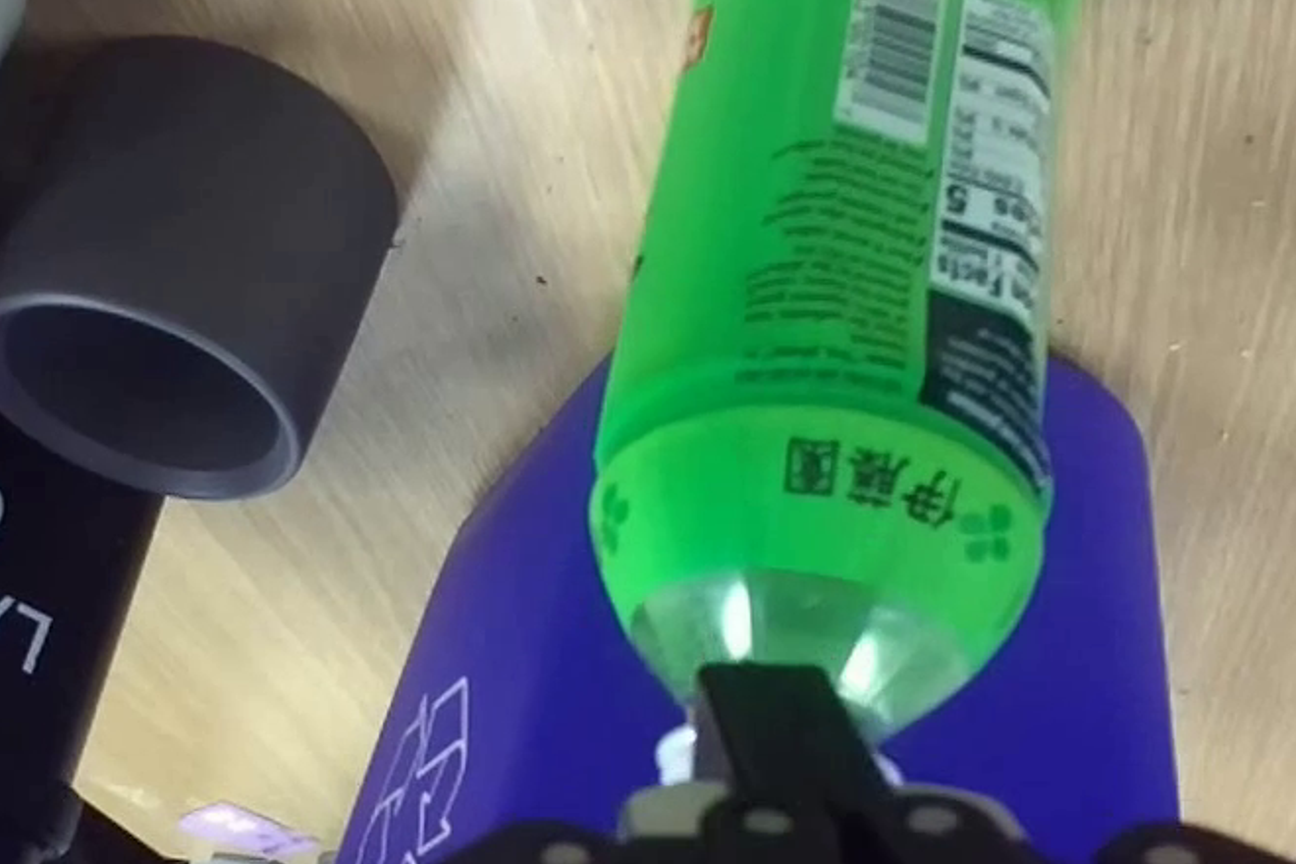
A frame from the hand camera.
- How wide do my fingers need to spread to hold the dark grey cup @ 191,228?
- 8.3 cm.
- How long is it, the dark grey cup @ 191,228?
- 11.7 cm.
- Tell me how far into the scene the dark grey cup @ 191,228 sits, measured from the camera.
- 33.1 cm.
